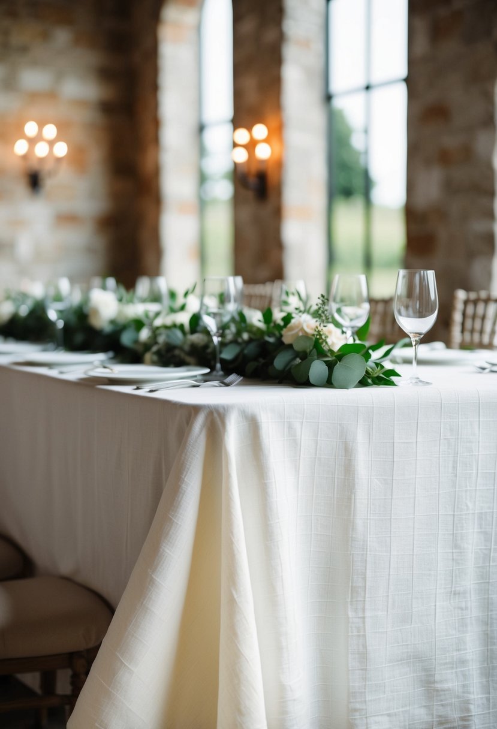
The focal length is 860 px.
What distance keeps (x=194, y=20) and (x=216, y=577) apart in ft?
24.1

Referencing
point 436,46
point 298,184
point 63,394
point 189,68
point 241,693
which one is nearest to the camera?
point 241,693

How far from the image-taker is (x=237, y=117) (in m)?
6.96

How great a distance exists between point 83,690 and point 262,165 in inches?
223

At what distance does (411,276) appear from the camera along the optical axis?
167 centimetres

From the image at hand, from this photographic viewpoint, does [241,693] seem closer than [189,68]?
Yes

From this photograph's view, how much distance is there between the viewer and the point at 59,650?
156cm

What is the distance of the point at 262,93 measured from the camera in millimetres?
6645

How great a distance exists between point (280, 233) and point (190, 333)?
4504 millimetres

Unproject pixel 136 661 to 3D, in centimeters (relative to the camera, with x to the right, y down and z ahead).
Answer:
(-17, 46, 133)

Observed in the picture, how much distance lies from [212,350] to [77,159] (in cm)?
643

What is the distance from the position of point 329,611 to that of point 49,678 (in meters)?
0.83

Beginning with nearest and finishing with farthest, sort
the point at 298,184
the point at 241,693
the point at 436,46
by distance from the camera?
the point at 241,693 < the point at 436,46 < the point at 298,184

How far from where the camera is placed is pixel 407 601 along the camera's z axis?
1.51m

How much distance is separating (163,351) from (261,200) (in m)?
4.75

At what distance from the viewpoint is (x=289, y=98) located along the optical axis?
6.44 meters

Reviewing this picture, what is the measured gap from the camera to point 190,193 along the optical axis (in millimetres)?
8062

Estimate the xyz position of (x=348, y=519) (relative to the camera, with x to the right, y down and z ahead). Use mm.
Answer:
(171, 266, 1466)

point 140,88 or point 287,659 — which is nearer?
point 287,659

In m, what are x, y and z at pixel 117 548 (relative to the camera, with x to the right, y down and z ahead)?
(-0.25, 0.36, 1.66)

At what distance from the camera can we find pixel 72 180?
8.00 metres

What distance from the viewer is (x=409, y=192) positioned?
5.45 metres

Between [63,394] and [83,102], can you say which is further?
[83,102]
